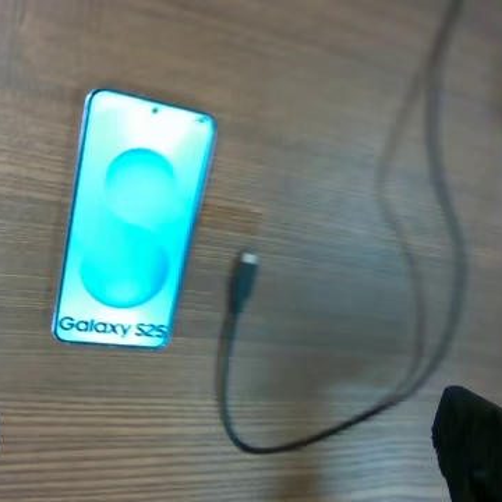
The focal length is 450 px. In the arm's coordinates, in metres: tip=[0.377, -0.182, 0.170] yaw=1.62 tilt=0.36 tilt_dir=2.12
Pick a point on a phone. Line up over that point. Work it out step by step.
Phone: at (148, 138)
Spot straight below the gripper: (118, 225)
Gap right in the picture ≈ 0.018 m
Gap up in the picture ≈ 0.048 m
Picture right, in the arm's axes = (cos(yaw), sin(yaw)) = (cos(1.62), sin(1.62)) = (-0.049, 0.999)
Picture up, in the arm's axes = (-sin(yaw), cos(yaw)) = (-0.999, -0.049)
Move = gap right × picture right + gap up × picture up = 0.018 × (-0.049, 0.999) + 0.048 × (-0.999, -0.049) = (-0.049, 0.016) m
Goal = tip + move = (0.377, -0.182) + (-0.049, 0.016) = (0.328, -0.166) m
Distance to move = √((-0.049)² + 0.016²) = 0.052 m
Lined up already (within 0.02 m)? 0.052 ≥ 0.02, so no
